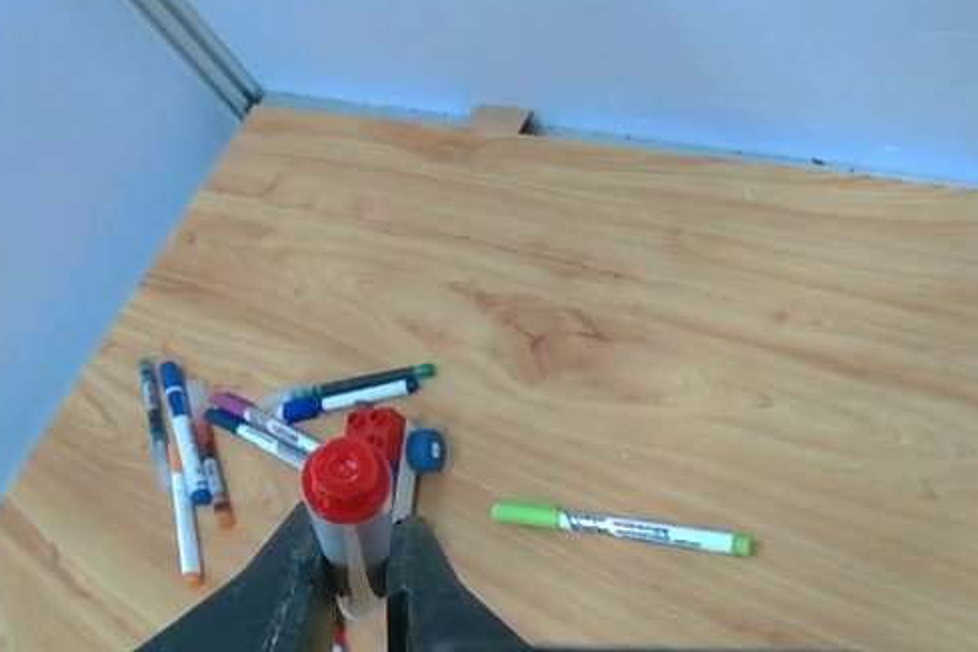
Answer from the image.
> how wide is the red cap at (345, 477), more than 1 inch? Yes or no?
no
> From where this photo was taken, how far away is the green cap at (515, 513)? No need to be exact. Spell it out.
nineteen inches
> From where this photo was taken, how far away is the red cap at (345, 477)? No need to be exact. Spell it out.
four inches
